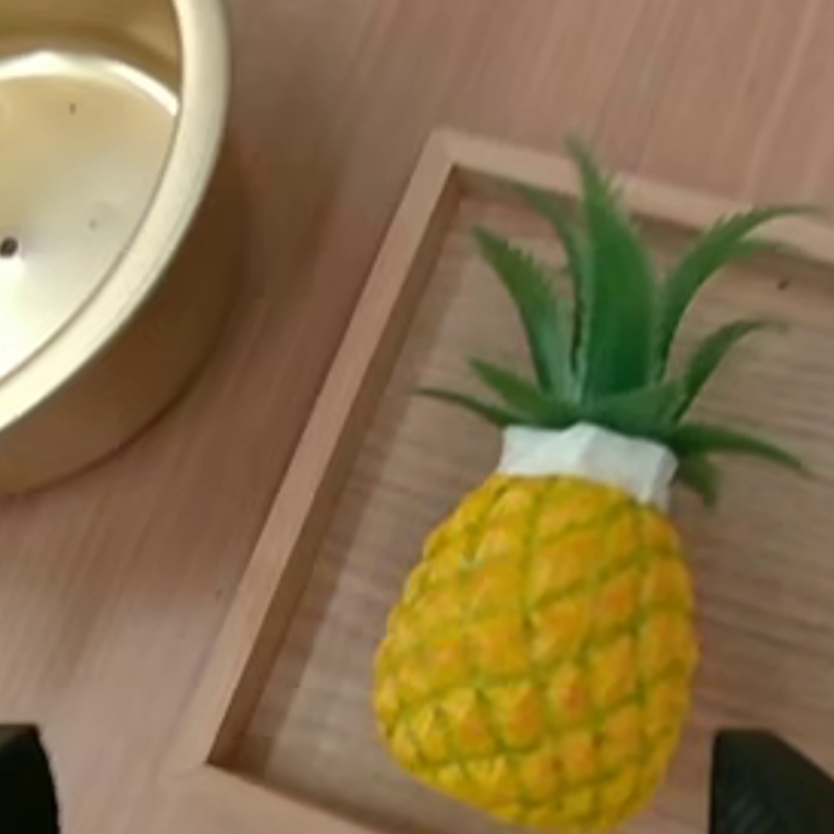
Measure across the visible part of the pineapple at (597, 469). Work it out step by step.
Physical size ≈ 10.4 cm
Edges: (484, 810), (663, 273)
Size in pixels = sqrt((663 - 484)^2 + (810 - 273)^2) = 566 px
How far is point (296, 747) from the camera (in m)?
0.258
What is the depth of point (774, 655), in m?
0.249
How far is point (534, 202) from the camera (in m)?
0.277
